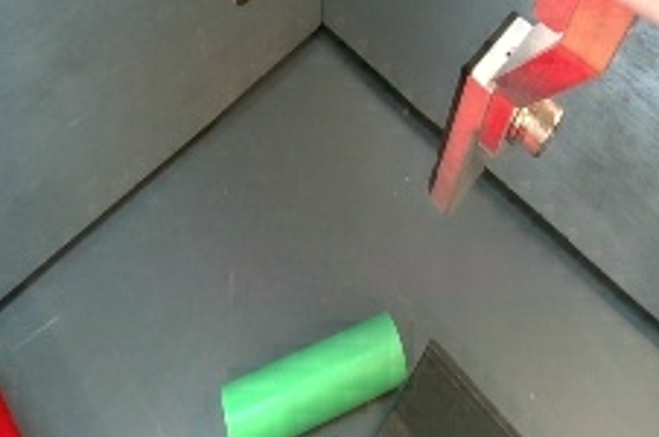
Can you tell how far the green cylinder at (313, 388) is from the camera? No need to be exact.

10 in

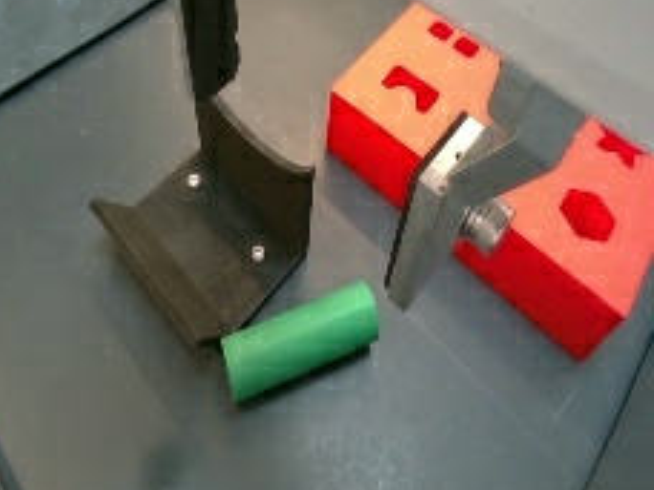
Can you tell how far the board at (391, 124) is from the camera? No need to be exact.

13 in

